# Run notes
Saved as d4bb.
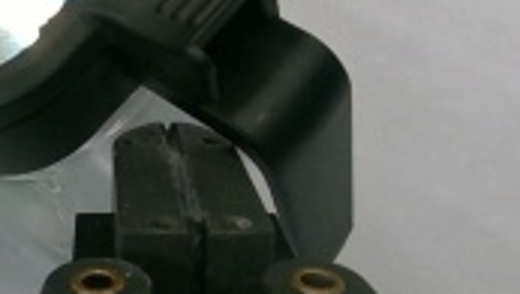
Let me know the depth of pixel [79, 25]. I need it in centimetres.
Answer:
8.3
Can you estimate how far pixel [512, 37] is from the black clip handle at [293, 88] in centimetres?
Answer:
10.8
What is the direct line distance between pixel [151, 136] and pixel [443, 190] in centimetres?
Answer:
8.7
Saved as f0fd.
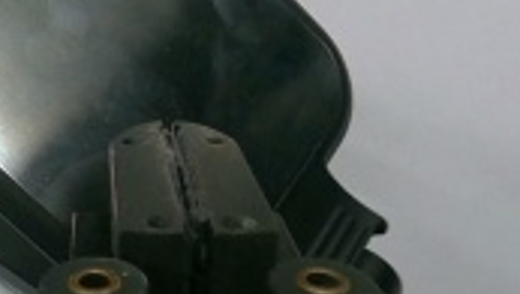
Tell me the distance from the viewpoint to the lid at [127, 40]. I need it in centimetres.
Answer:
13.5
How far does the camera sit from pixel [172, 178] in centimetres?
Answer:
9.4
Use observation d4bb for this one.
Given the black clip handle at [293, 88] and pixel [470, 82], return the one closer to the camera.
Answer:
black clip handle at [293, 88]
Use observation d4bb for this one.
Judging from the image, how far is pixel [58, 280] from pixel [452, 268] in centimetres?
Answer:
10.9
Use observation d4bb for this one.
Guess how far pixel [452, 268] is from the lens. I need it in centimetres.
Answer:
15.6
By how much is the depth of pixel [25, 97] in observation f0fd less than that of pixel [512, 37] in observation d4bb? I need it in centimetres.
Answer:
5.6
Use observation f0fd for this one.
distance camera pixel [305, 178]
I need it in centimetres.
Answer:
13.6
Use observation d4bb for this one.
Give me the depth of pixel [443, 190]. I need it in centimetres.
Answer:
16.5
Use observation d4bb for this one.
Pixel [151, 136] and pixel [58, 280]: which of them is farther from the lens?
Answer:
pixel [151, 136]
